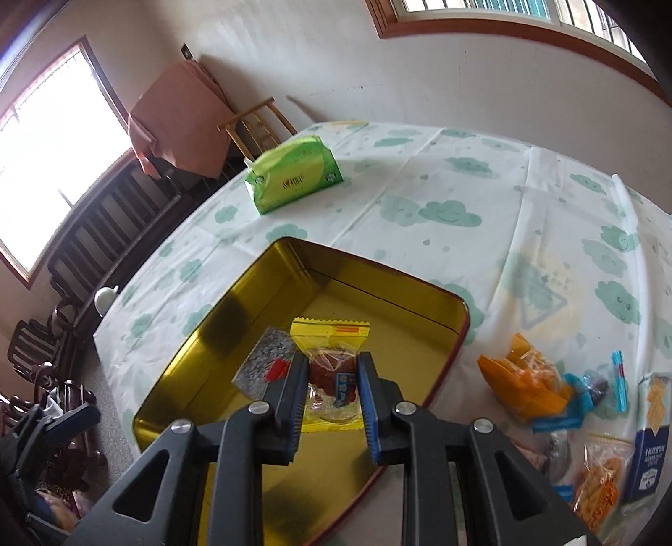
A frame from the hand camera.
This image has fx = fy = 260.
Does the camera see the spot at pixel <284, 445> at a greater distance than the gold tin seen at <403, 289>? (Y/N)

N

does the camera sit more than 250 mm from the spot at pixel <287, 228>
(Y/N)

Y

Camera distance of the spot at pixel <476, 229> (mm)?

Looks like 226 mm.

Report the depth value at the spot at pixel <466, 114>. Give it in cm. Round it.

Roughly 78 cm from the viewpoint.

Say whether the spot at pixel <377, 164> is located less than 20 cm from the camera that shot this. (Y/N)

N

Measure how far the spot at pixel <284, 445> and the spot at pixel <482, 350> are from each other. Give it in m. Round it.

Roughly 0.16 m in a straight line.

